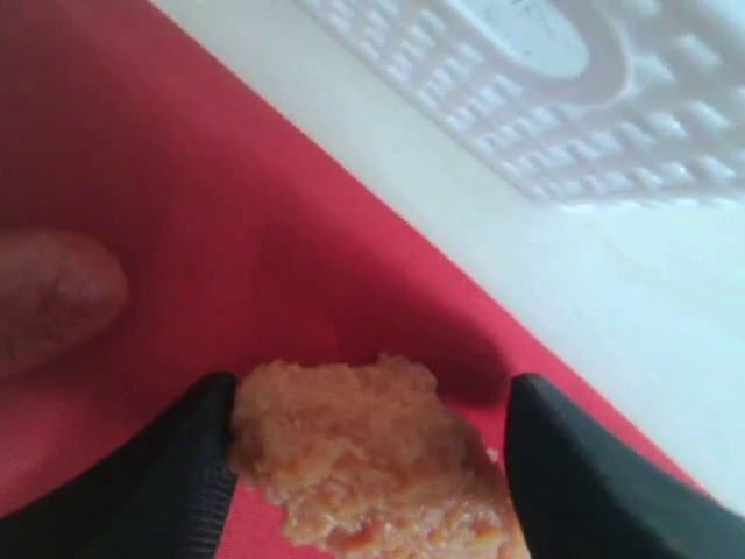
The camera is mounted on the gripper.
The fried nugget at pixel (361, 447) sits 0.015 metres from the gripper's fingertips.
